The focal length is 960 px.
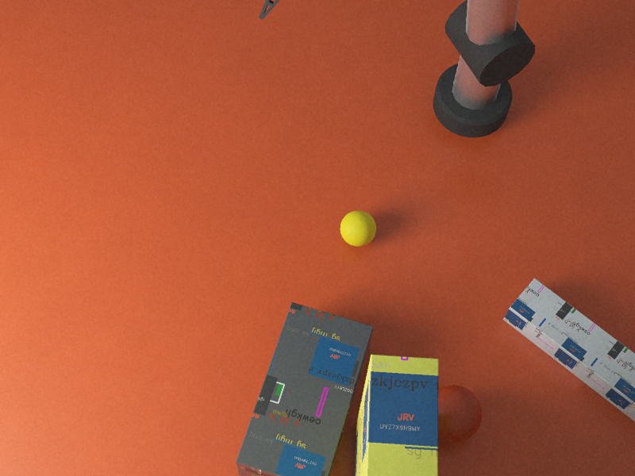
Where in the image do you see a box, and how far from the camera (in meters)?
(305, 395), 0.942 meters

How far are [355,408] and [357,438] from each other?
0.156ft

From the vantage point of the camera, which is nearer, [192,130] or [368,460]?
[368,460]

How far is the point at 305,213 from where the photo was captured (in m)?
1.10

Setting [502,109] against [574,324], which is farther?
[502,109]

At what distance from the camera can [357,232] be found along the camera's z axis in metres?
1.05

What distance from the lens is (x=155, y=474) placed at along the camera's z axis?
0.97m

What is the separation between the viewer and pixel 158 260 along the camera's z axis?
1068mm

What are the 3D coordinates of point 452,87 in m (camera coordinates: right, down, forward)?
(0.159, -0.176, 1.129)

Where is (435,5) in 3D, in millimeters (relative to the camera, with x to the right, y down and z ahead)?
(150, -297, 1229)

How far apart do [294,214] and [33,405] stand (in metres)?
0.35

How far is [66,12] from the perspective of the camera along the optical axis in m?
1.21

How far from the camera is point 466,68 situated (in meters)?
1.07

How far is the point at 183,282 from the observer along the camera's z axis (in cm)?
105.7

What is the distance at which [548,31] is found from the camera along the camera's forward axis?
1.21m

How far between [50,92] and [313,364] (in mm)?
483

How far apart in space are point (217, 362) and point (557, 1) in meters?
0.64

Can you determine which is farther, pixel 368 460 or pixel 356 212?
pixel 356 212
